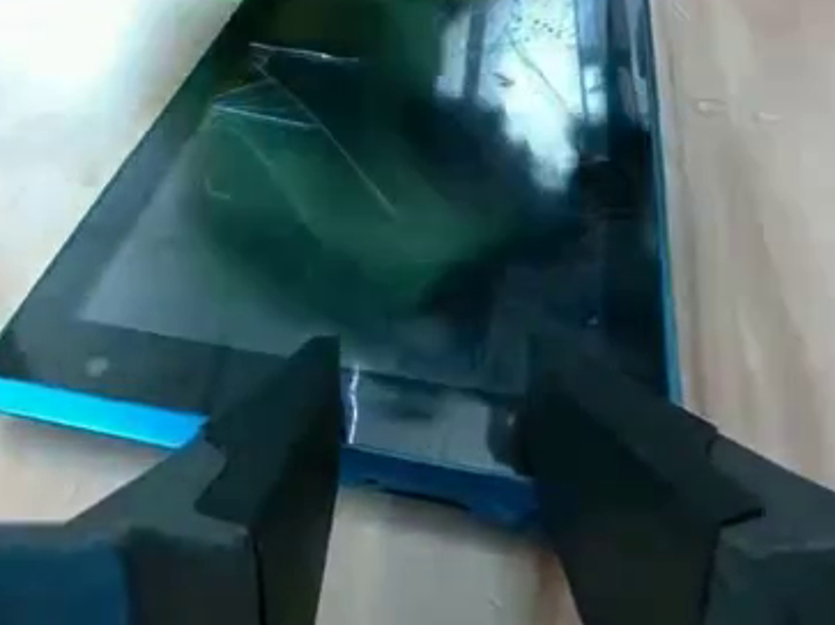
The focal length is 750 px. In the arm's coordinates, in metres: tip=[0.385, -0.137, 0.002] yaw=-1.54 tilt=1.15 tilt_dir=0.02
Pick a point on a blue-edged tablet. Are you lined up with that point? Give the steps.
Blue-edged tablet: at (382, 189)
Going straight down, the gripper lands at: (428, 414)
Error right in the picture ≈ -0.006 m
Error up in the picture ≈ 0.054 m
Picture right, in the arm's axes = (cos(yaw), sin(yaw)) = (cos(-1.54), sin(-1.54)) = (0.031, -1.000)
Picture up, in the arm's axes = (-sin(yaw), cos(yaw)) = (1.000, 0.031)
Move = error right × picture right + error up × picture up = -0.006 × (0.031, -1.000) + 0.054 × (1.000, 0.031) = (0.054, 0.008) m
Target = tip + move = (0.385, -0.137) + (0.054, 0.008) = (0.439, -0.129) m
Distance to move = √(0.054² + 0.008²) = 0.055 m
Lined up (within 0.02 m)? 0.055 ≥ 0.02, so no
